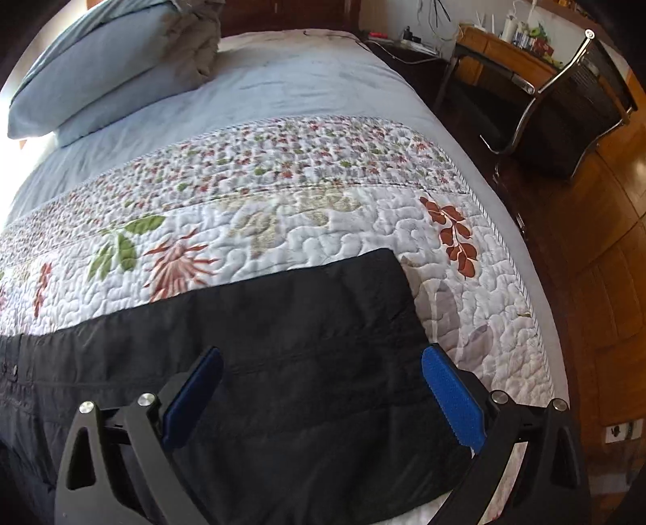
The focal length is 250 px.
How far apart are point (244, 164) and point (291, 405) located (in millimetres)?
257

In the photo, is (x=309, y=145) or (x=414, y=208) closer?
(x=414, y=208)

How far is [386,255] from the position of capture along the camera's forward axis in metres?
0.19

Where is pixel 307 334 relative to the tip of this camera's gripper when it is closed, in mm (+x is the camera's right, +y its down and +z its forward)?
(-11, 3, 32)

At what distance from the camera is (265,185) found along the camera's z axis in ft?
0.81

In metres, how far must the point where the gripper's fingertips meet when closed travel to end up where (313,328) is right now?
0.03

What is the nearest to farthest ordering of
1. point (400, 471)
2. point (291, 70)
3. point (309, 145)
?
point (400, 471) < point (309, 145) < point (291, 70)

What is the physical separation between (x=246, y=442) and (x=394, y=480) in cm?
9.9

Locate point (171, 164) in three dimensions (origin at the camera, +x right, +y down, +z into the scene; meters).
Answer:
(-0.212, -0.155, 0.276)

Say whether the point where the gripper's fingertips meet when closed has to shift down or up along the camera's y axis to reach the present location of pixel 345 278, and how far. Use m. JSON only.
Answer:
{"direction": "up", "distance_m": 0.034}

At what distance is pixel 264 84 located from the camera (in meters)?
0.39

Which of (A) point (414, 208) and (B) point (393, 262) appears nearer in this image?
(B) point (393, 262)

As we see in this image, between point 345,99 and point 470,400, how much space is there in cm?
46.2

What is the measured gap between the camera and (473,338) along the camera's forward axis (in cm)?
17.8

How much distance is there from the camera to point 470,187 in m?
0.27

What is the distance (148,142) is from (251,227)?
0.34 meters

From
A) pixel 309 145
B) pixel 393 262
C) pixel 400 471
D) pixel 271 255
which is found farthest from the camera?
pixel 309 145

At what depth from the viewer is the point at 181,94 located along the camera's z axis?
16.21 inches

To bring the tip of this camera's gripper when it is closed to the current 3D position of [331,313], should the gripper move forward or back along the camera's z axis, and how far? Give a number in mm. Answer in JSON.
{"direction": "forward", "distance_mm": 38}

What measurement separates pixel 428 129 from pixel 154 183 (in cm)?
42.9

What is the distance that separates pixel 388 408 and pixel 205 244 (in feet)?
0.67

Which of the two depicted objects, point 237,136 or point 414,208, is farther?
point 237,136

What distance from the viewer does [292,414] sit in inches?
5.39

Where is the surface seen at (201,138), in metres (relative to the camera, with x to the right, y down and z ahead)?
(-0.181, -0.204, 0.298)

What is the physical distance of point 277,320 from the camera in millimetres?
167

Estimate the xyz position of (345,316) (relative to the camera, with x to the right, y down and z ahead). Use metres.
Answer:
(0.015, 0.028, 0.166)

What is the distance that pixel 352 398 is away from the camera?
0.14 meters
